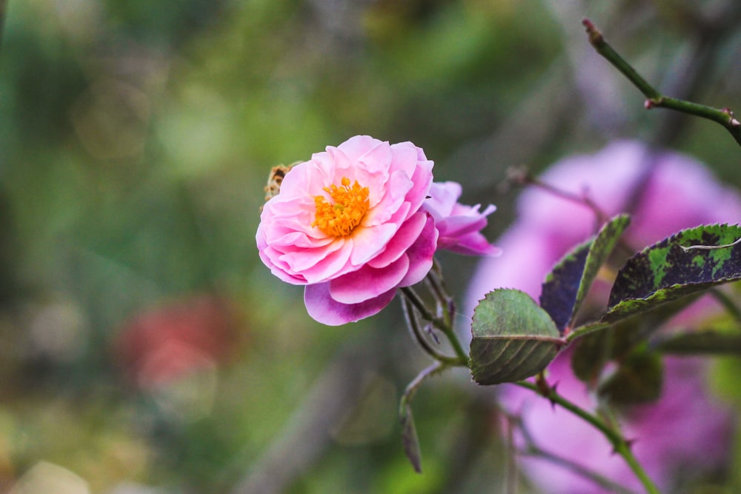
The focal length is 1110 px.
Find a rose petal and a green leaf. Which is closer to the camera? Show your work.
Rose petal: pixel (339, 309), depth ~ 28.3 cm
Green leaf: pixel (579, 272), depth ~ 32.6 cm
Comparison: 28.3 < 32.6
Answer: rose petal
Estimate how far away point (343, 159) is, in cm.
30.2
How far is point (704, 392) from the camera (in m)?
0.456
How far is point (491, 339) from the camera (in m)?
0.280
